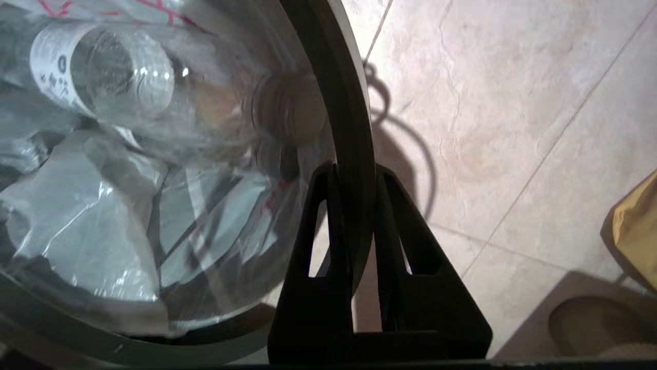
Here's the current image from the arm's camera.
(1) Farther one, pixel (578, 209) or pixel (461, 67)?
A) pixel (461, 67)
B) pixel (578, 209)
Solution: B) pixel (578, 209)
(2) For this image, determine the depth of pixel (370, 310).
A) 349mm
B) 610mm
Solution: B) 610mm
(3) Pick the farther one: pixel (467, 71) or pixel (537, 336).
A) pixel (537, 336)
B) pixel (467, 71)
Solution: A) pixel (537, 336)
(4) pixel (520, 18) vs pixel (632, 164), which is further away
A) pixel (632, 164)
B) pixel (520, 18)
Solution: A) pixel (632, 164)
